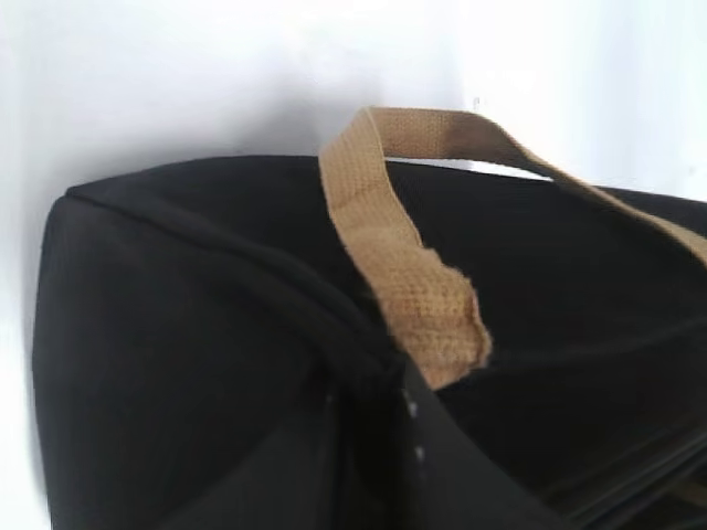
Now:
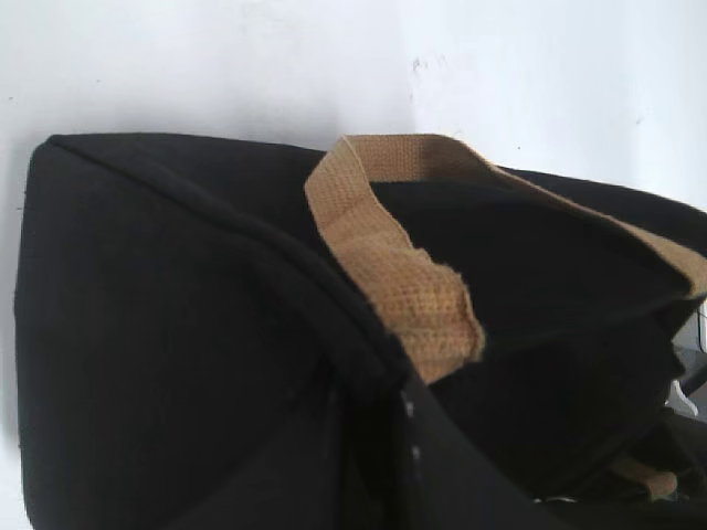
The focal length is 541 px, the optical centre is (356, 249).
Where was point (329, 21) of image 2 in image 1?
[391, 52]
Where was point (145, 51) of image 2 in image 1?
[197, 76]
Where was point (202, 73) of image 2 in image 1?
[255, 102]
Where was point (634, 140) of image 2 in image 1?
[688, 190]
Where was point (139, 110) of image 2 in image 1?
[186, 139]
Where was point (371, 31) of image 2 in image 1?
[433, 64]
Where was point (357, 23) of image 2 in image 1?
[419, 55]
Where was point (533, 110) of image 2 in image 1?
[590, 154]
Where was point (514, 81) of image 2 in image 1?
[574, 122]
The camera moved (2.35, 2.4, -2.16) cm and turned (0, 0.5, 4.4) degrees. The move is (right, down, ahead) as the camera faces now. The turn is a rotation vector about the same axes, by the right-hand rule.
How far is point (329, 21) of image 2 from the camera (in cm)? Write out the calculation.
In image 1: (391, 52)
Lens distortion: small
With the camera's turn undone = (391, 52) rotated by (0, -0.5, -4.4) degrees = (371, 50)
Shift in x = 371 - 329 = 42 px
Pixels from centre = 371 - 356 = 15 px
Depth = (focal length * move right - pixels from centre * move ahead) / shift = (541 * 2.35 - 15 * (-2.16)) / 42 = (1271.35 - (-32.4)) / 42 = 1303.75 / 42 = 31.0 cm
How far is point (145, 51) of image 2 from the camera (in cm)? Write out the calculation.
In image 1: (197, 76)
Lens distortion: small
With the camera's turn undone = (197, 76) rotated by (0, -0.5, -4.4) degrees = (179, 88)
Shift in y = 88 - 51 = 37 px
Pixels from centre = 88 - 249 = -161 px
Depth = (focal length * move down - pixels from centre * move ahead) / shift = (541 * 2.4 - (-161) * (-2.16)) / 37 = (1298.4 - 347.76) / 37 = 950.64 / 37 = 25.7 cm
